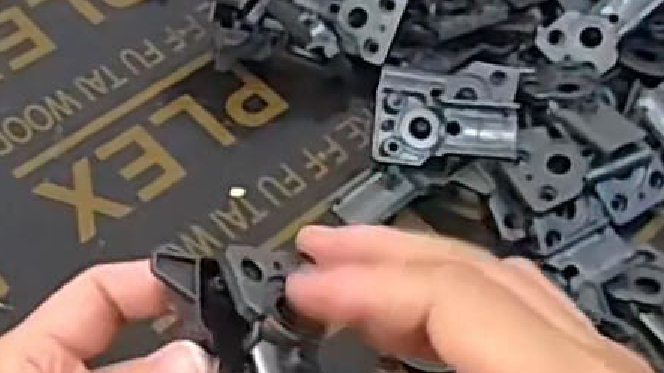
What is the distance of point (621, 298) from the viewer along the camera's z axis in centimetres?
42.0

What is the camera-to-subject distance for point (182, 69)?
1.542ft

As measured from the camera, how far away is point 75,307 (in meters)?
0.291

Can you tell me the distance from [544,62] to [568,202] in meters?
0.078

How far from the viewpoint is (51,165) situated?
426mm

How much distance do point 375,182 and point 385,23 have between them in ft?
0.261

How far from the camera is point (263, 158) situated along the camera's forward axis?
447mm

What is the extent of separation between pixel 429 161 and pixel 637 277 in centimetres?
9.7

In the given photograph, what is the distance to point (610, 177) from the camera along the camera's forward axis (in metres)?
0.439

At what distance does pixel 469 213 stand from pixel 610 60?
0.100 metres

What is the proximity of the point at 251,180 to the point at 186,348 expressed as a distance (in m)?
0.186

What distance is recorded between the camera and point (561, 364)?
0.748 feet

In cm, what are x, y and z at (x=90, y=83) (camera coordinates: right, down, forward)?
(-11.4, -4.9, 45.6)

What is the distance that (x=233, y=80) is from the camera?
1.537 ft

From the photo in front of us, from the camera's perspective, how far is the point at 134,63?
468 millimetres

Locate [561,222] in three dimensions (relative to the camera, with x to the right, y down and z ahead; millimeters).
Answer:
(95, 16, 435)

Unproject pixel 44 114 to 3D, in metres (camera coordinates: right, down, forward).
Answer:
(-0.133, -0.034, 0.441)

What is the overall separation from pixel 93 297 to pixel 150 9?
0.764ft
